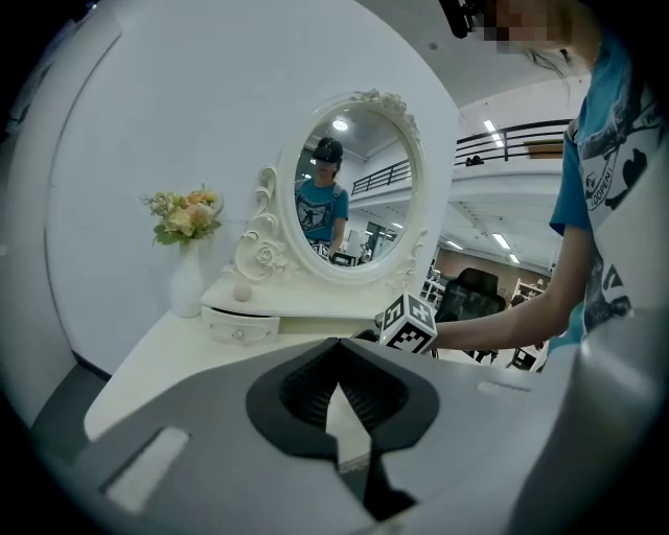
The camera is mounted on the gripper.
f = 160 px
Operator: What is the depth value of the point at 464,255? Round it.
Robot: 409 cm
Operator: Is the point at 460,274 nearer to the point the photo was taken from than the point at 479,252?
Robot: Yep
Operator: distance from camera to the point at 237,308? Round it.
Robot: 30 cm
Operator: From where this photo was taken, how far away is the point at 462,211? Round it.
Robot: 287 cm
Operator: Tell me how far into the scene the point at 363,301 sits, measured from the camera. Round it.
Robot: 56 cm
